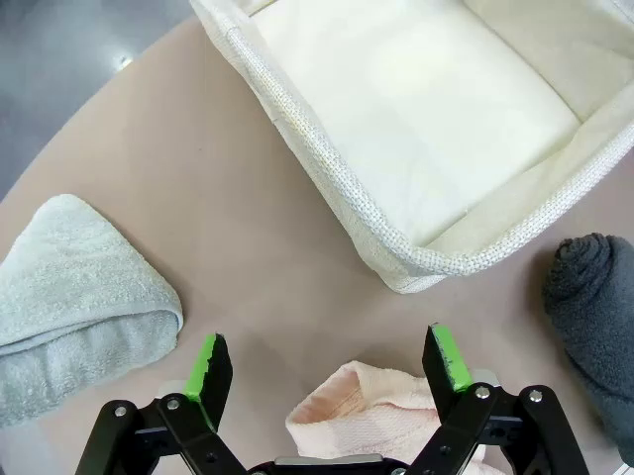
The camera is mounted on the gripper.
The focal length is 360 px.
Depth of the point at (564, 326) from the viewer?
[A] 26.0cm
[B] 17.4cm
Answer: B
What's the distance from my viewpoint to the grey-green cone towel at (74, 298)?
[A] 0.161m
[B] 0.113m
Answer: A
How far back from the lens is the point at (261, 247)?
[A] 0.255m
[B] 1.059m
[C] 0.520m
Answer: A
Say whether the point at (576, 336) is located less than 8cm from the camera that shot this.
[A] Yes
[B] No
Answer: B
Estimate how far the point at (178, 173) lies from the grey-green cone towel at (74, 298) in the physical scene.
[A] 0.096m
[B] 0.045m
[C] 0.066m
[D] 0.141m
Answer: D
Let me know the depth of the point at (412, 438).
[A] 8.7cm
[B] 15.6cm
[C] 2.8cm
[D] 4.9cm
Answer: B
